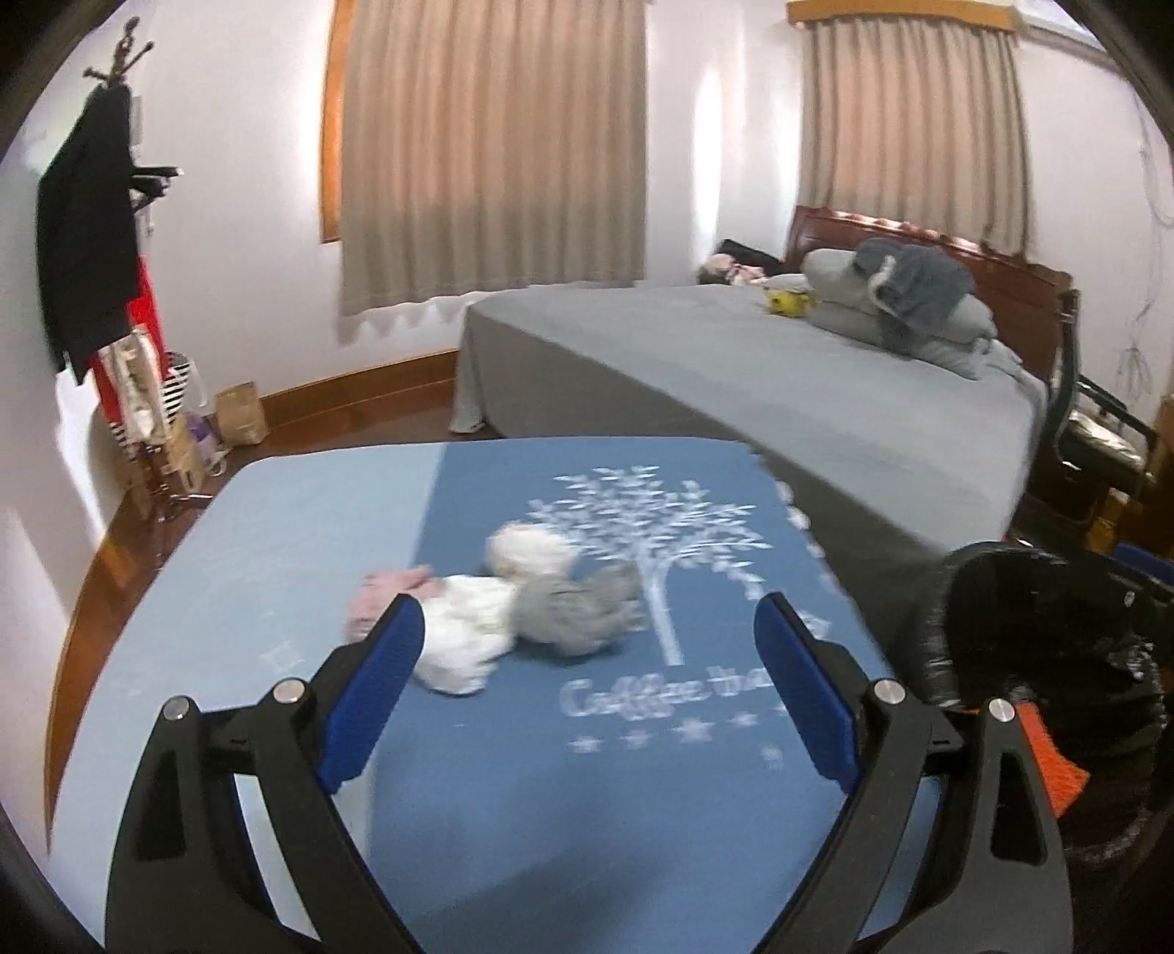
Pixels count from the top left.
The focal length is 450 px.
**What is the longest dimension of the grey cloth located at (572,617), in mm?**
70 mm

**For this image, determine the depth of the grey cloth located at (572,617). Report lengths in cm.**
23.3 cm

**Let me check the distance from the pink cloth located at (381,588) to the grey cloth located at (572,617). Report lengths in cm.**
11.7 cm

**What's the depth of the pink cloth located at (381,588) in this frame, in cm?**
24.5 cm

